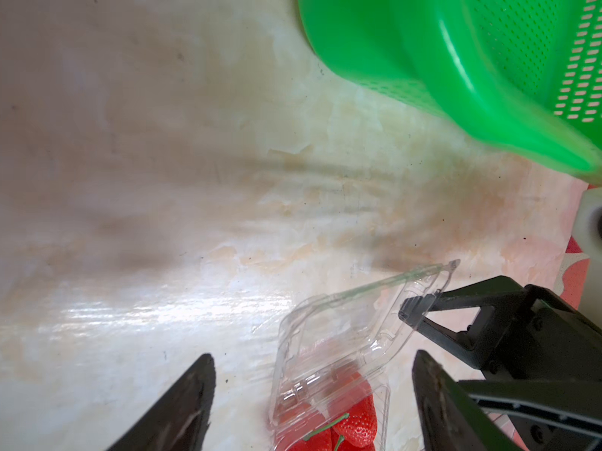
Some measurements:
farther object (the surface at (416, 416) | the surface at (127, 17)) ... surface at (416, 416)
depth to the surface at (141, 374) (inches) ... 5
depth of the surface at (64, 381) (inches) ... 5
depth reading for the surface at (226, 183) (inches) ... 5
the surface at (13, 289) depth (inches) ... 4
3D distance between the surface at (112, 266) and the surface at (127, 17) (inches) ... 4
